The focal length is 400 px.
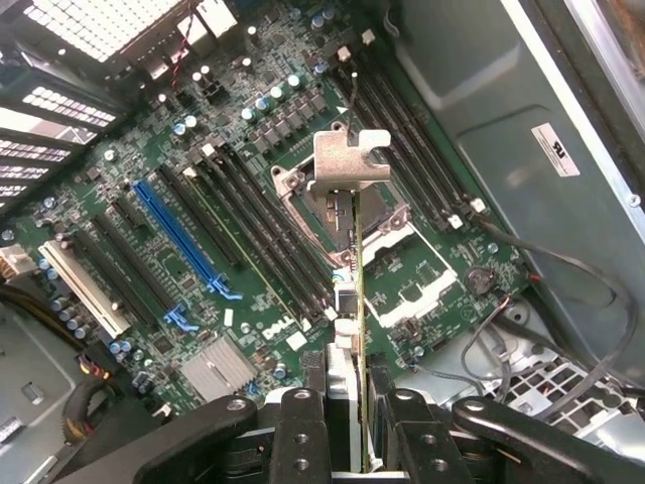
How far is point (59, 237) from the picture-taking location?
28.9 centimetres

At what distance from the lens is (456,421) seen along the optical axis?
0.333ft

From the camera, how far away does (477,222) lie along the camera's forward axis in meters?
0.295

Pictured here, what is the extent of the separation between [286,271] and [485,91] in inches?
7.06

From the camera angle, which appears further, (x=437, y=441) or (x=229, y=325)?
(x=229, y=325)

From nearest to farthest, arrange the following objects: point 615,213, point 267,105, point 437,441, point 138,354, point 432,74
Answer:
point 437,441 < point 615,213 < point 432,74 < point 267,105 < point 138,354

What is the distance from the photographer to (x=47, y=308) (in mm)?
301

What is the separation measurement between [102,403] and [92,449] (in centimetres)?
4.1

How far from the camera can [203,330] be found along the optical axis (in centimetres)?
31.4

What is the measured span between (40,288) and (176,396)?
0.135 metres

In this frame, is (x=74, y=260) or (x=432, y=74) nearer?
(x=432, y=74)

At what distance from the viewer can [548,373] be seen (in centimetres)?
31.6

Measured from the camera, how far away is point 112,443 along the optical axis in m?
0.252

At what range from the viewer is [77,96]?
225mm

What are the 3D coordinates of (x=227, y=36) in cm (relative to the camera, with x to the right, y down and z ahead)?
(-6.4, -14.2, 26.6)

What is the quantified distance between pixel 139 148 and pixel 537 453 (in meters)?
0.301

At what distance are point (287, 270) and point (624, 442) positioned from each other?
25.1 centimetres

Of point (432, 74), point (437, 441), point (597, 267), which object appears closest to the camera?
point (437, 441)

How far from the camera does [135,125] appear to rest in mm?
291

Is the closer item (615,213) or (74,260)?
(615,213)

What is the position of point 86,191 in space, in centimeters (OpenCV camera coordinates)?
(-17.7, -4.2, 29.6)

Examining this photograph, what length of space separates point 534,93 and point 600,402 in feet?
0.704

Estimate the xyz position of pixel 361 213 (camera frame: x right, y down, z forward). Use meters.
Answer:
(0.030, -0.026, 0.303)
